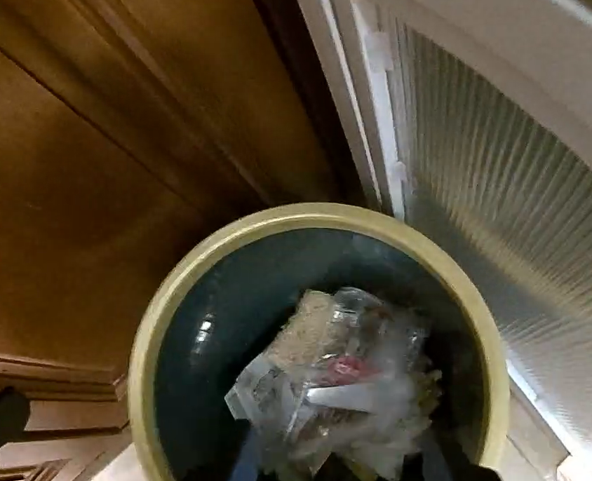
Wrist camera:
Camera distance of the spot at pixel x=148, y=123? Give it in m. Return JSON.
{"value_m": 0.208}

Please report the distance between the lens and the spot at pixel x=184, y=134. Give it in m. Return JSON.
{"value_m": 0.230}

Camera distance of the spot at pixel x=151, y=353? Give it in m. Return JSON.
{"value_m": 0.250}

How far away does the spot at pixel x=501, y=184 sit from the point where this was shot? Give it in m. Return JSON.
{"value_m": 0.156}

distance the spot at pixel x=205, y=265 and the spot at pixel x=139, y=321
Give it in m. Return JSON.
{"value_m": 0.103}

